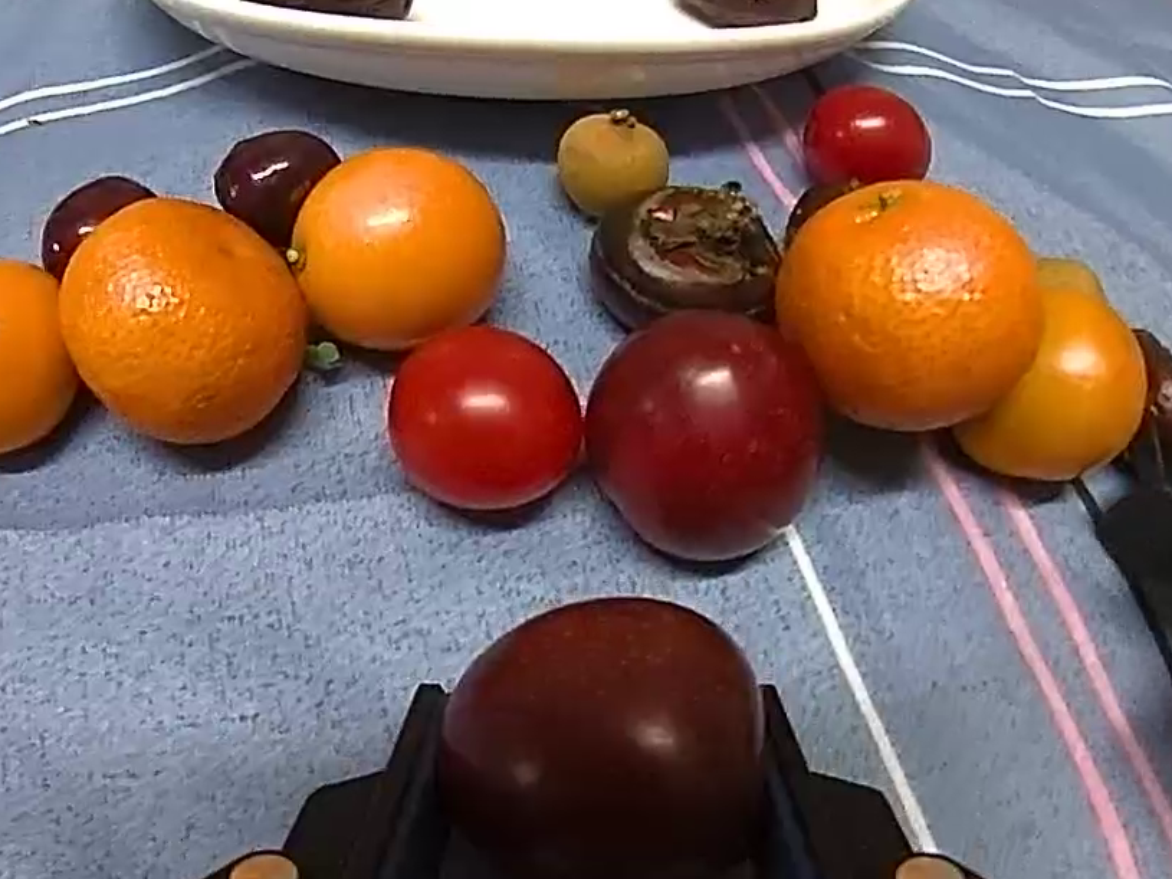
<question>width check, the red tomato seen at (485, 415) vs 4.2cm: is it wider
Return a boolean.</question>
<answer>False</answer>
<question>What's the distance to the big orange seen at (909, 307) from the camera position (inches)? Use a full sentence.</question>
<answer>Looking through the camera, the big orange seen at (909, 307) is about 4.8in away.</answer>
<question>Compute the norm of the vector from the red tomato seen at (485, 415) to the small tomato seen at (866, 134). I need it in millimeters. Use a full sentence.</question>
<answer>The red tomato seen at (485, 415) and the small tomato seen at (866, 134) sit about 124mm from each other.</answer>
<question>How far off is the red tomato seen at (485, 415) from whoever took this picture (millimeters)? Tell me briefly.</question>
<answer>The red tomato seen at (485, 415) sits 130mm from the camera.</answer>
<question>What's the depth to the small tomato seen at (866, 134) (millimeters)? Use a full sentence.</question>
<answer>The range from the camera to the small tomato seen at (866, 134) is 190mm.</answer>
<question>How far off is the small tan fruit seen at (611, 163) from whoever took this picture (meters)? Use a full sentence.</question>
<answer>Seen from the camera, the small tan fruit seen at (611, 163) lies at a depth of 0.173m.</answer>
